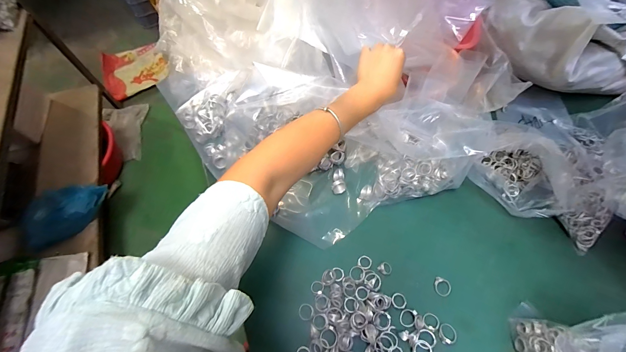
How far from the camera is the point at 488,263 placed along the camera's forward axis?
0.47 metres

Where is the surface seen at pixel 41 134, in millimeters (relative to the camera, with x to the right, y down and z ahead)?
(-1194, -184, 1237)

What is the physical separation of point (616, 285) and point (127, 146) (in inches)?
69.08

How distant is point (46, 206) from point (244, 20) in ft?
3.13

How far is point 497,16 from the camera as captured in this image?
632 mm

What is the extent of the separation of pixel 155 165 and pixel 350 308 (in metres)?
1.36

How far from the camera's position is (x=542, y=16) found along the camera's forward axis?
0.58 m

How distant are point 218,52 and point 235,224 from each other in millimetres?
541

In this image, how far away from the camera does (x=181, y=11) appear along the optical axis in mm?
671

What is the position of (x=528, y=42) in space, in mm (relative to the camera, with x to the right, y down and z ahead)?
(452, -280, 590)

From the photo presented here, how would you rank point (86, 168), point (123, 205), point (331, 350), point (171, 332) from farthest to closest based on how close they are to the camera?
point (123, 205), point (86, 168), point (331, 350), point (171, 332)

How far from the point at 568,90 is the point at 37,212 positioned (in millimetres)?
1569

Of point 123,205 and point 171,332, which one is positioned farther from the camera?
point 123,205

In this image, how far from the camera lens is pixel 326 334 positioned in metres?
0.42

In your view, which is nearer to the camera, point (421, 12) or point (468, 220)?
point (468, 220)

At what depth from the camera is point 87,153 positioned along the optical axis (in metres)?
1.18

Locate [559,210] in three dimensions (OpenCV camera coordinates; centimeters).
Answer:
(40.6, 5.7, 46.4)

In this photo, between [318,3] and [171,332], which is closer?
[171,332]

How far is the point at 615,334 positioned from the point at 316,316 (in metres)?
0.33

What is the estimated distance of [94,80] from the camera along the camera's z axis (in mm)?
1318

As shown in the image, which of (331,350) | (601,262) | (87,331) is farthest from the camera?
(601,262)

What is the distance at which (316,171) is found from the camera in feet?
1.85

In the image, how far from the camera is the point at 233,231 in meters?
0.25
